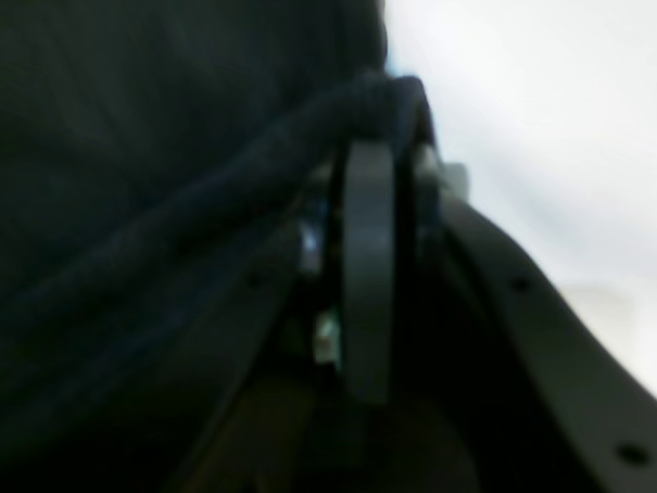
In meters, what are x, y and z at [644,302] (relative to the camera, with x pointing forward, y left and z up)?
(0.162, -0.090, -0.016)

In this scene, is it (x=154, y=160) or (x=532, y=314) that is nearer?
(x=532, y=314)

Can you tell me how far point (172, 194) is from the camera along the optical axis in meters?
0.147

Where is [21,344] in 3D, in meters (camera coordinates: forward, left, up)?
(0.150, 0.073, -0.023)

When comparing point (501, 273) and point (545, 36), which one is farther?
point (545, 36)

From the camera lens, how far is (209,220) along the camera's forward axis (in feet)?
0.475

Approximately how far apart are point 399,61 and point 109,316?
0.104m

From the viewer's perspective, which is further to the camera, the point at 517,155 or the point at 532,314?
the point at 517,155

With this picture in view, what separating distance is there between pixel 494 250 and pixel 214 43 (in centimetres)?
9.1

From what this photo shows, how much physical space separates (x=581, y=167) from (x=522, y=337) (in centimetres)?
11.0

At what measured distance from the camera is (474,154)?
0.555ft

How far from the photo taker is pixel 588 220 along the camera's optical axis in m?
0.164

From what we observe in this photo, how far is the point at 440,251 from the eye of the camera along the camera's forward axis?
0.093 meters

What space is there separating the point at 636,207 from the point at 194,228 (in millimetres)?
120

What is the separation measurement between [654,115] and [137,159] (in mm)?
138

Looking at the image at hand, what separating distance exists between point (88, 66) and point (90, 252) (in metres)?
0.044

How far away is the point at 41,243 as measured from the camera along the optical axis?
5.91 inches

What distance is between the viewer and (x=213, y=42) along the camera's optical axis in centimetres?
14.5

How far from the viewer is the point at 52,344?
15.0 centimetres

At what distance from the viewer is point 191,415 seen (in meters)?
0.063

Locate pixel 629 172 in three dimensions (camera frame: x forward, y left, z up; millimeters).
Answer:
(161, -85, 21)
